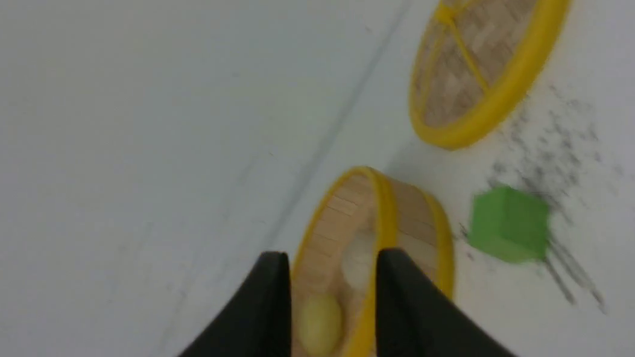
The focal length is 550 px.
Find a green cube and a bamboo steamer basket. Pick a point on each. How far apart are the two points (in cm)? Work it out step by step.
Green cube: pixel (507, 229), depth: about 33.7 cm
Bamboo steamer basket: pixel (389, 204), depth: about 44.3 cm
Gap in the image plane: about 5.6 cm
Depth gap = 44.3 - 33.7 = 10.6 cm
Total distance = sqrt(gap in the image plane^2 + depth gap^2) = sqrt(5.6^2 + 10.6^2) = 12.0 cm
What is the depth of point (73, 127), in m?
0.893
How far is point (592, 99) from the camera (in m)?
0.346
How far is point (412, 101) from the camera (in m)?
0.570
